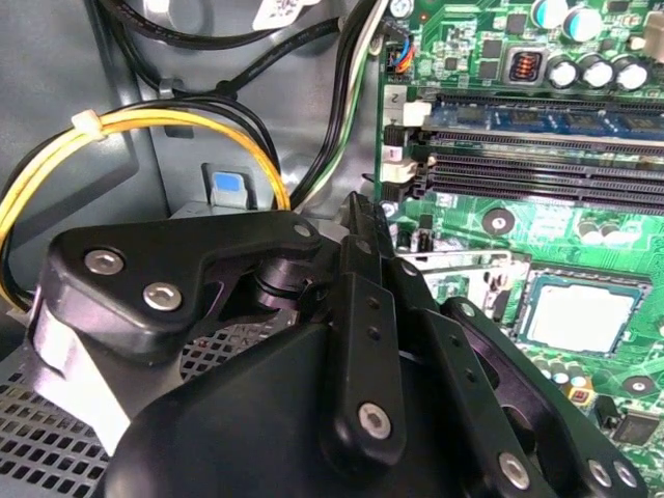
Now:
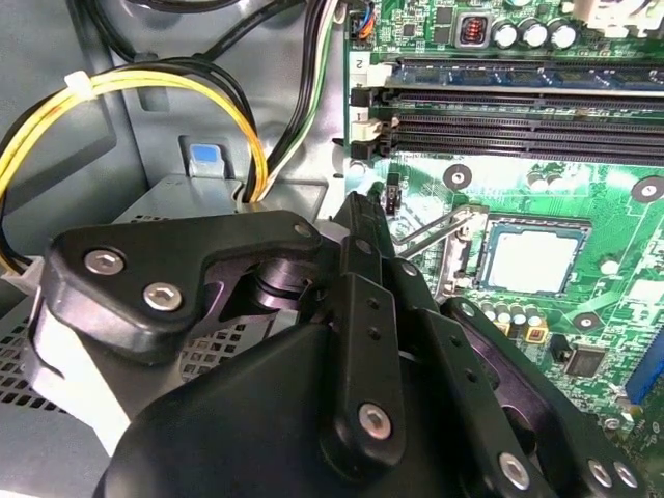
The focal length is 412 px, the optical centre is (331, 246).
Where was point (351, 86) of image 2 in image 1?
[384, 122]
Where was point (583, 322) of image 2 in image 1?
[635, 385]
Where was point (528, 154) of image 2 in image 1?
[581, 202]
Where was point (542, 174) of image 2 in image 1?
[595, 224]
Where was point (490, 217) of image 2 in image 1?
[532, 266]
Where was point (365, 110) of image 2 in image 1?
[399, 148]
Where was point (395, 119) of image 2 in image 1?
[432, 159]
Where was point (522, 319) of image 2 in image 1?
[564, 378]
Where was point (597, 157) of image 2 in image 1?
[661, 209]
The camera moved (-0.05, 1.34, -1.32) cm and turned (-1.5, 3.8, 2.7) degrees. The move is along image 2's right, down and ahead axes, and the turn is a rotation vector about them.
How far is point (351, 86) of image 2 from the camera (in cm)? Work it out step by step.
Match in image 1: (384, 122)
Lens distortion: small
Corrected for the turn = (384, 122) rotated by (1.5, -3.8, -2.7) degrees = (351, 109)
Shift in y = 109 - 86 = 23 px
Pixels from centre = 109 - 246 = -137 px
Depth = (focal length · move down - pixels from centre · move ahead) / shift = (412 · 1.34 - (-137) · (-1.32)) / 23 = (552.08 - 180.84) / 23 = 371.24 / 23 = 16.1 cm
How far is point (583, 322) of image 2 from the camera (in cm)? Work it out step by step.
Match in image 1: (635, 385)
Lens distortion: small
Corrected for the turn = (635, 385) rotated by (1.5, -3.8, -2.7) degrees = (598, 354)
Shift in y = 354 - 322 = 32 px
Pixels from centre = 354 - 246 = 108 px
Depth = (focal length · move down - pixels from centre · move ahead) / shift = (412 · 1.34 - 108 · (-1.32)) / 32 = (552.08 - (-142.56)) / 32 = 694.64 / 32 = 21.7 cm
